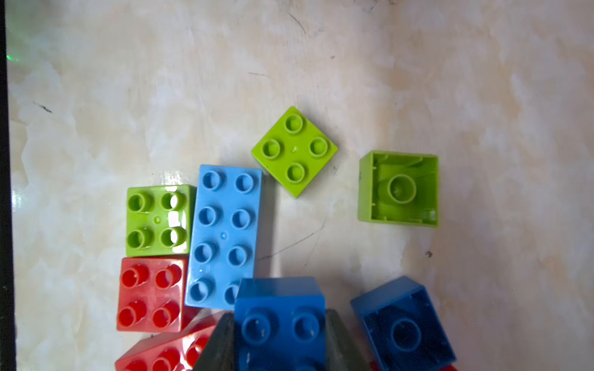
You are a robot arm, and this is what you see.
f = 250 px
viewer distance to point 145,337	0.13 metres
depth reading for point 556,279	0.14 metres
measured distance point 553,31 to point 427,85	0.08 metres
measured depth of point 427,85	0.15 metres
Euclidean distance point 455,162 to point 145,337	0.19 metres
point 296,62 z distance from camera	0.15 metres
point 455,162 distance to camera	0.15 metres
